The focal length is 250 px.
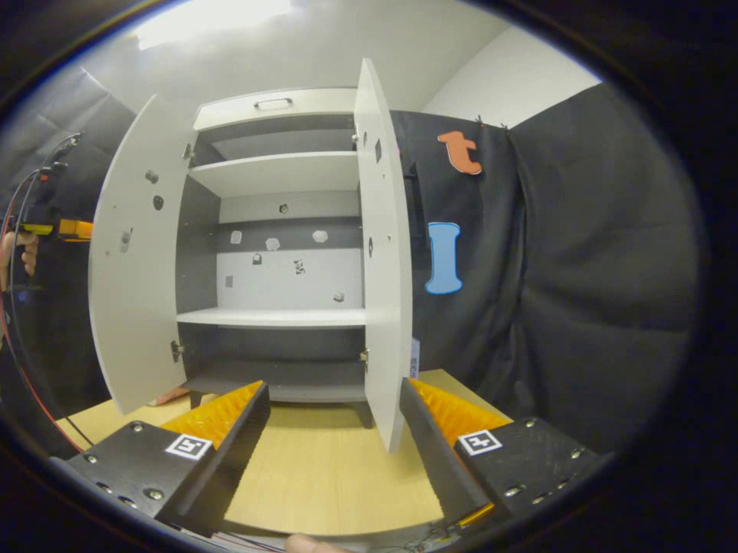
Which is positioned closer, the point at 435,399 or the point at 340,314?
the point at 435,399

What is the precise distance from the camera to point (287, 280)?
743 millimetres

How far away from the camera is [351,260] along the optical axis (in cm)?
76.1

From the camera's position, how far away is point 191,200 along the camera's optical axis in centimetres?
51.7

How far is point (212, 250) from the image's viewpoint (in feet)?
2.17

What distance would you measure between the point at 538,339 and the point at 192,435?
109.3 cm

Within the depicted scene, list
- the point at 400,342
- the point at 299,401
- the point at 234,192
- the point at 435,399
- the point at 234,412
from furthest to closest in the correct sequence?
the point at 234,192 → the point at 299,401 → the point at 400,342 → the point at 435,399 → the point at 234,412

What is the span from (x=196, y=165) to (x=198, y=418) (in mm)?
723

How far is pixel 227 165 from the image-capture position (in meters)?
0.50

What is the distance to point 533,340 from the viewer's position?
0.83 m

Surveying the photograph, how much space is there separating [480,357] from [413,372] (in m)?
0.52

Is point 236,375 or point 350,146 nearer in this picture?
point 236,375

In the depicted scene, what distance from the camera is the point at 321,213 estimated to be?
75.5 centimetres

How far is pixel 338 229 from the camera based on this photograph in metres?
0.76

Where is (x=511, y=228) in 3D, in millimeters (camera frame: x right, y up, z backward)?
(606, 227, -897)

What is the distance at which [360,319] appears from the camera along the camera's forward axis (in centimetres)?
53.1

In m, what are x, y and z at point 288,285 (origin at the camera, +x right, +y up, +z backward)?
(-0.251, -0.031, -0.743)

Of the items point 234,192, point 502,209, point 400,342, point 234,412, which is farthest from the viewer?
point 502,209

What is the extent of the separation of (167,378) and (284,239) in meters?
0.58

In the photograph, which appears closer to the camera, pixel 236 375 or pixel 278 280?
pixel 236 375

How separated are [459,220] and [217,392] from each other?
1031mm

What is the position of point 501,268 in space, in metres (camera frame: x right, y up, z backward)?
(0.548, 0.040, -0.911)

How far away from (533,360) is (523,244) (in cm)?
54.8
